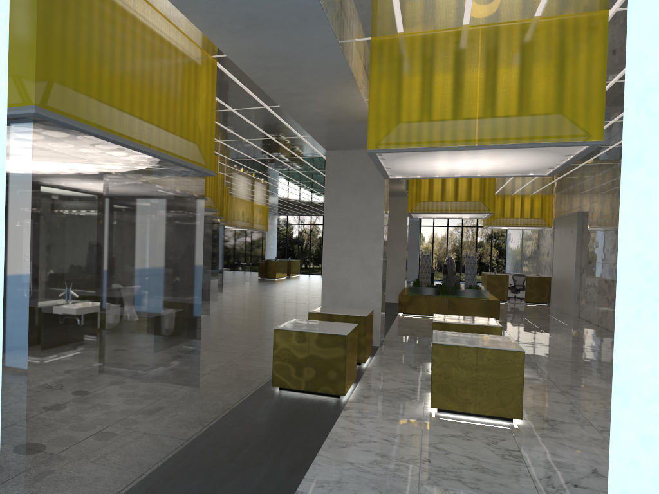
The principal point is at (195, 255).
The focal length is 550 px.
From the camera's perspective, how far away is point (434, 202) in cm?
2156

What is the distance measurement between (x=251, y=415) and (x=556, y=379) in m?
7.46

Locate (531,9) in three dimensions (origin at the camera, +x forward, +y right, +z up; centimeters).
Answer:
(739, 452, 330)

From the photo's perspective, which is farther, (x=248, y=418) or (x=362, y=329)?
(x=362, y=329)

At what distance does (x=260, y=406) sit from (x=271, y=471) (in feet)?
8.53

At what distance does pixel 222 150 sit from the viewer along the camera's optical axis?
62.1 feet

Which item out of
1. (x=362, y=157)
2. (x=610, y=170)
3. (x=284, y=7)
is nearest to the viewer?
(x=284, y=7)

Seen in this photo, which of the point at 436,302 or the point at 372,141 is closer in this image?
the point at 372,141

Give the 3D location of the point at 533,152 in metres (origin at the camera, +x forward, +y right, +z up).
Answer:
(8.30, 5.11, 1.55)

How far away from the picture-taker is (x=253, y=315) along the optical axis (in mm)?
20793

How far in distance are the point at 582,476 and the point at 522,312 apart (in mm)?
21226

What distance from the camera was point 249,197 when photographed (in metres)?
36.4

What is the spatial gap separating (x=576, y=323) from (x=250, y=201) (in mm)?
21967

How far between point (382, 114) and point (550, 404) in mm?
5921

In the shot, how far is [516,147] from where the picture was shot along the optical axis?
7.84 meters

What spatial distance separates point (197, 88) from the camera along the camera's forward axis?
916 cm

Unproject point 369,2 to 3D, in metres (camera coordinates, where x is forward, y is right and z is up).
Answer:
(7.33, 2.33, 3.37)

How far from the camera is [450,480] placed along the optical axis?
6.27m

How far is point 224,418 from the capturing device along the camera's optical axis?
8.27 meters

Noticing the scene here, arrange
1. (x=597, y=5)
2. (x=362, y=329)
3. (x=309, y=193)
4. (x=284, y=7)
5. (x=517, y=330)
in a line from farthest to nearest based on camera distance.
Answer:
1. (x=309, y=193)
2. (x=517, y=330)
3. (x=362, y=329)
4. (x=597, y=5)
5. (x=284, y=7)

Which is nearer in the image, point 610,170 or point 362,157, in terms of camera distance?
point 362,157

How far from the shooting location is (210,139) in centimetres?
975

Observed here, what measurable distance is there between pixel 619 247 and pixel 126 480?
6.12 meters
